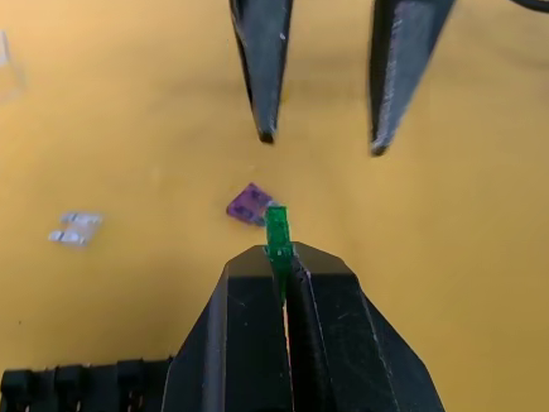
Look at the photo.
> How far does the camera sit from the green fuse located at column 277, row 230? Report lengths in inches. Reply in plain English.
Seen from the camera, the green fuse located at column 277, row 230 lies at a depth of 3.8 inches.
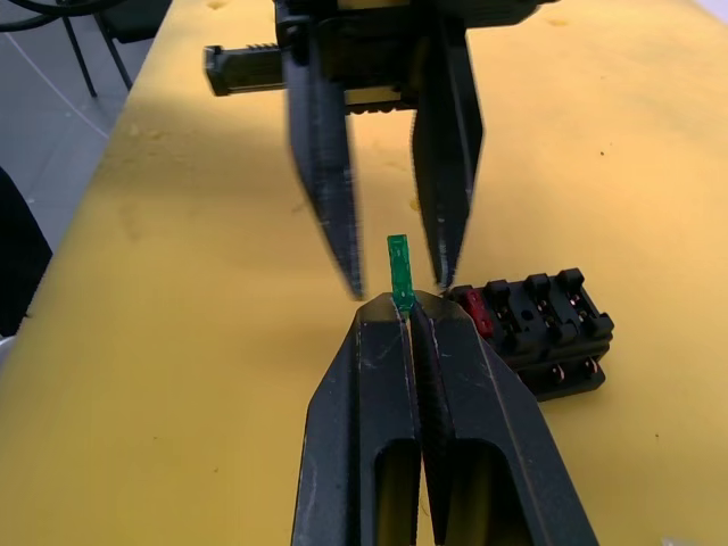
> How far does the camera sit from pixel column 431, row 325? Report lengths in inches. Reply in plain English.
Seen from the camera, pixel column 431, row 325 lies at a depth of 3.1 inches.
